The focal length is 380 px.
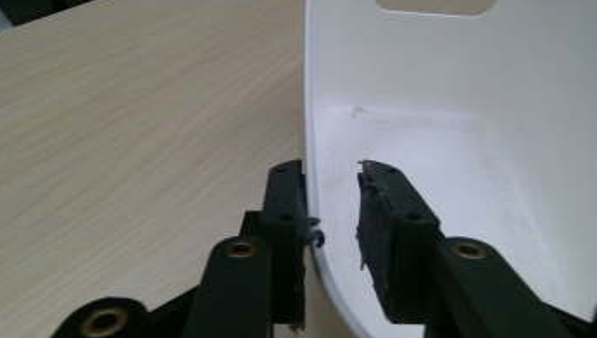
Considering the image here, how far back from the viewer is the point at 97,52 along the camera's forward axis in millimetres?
371

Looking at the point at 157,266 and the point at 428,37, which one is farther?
the point at 428,37

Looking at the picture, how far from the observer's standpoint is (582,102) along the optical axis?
243 mm

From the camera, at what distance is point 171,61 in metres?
0.37

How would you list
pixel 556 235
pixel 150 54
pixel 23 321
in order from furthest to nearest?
pixel 150 54 → pixel 556 235 → pixel 23 321

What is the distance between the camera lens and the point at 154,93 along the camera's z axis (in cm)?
33.4

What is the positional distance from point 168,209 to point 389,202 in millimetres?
204

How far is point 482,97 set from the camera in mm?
301

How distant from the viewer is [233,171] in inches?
11.01

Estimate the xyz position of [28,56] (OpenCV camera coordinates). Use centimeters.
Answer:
(-26.2, -10.9, 36.3)

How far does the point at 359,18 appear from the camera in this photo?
0.27 metres

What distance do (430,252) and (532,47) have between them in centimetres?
25.4

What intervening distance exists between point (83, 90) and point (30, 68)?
0.07 m

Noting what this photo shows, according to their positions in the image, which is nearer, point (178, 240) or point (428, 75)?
point (178, 240)

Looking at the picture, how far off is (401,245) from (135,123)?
0.28m

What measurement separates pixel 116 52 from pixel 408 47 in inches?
10.98

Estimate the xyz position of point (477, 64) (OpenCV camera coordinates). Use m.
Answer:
(0.138, -0.081, 0.289)

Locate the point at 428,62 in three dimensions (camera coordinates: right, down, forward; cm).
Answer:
(10.3, -8.3, 29.5)

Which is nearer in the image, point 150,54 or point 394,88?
point 394,88

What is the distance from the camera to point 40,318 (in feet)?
0.67

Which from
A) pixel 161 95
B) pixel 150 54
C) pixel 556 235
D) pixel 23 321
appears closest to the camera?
pixel 23 321

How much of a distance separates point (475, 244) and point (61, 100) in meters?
0.35

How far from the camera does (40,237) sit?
237mm
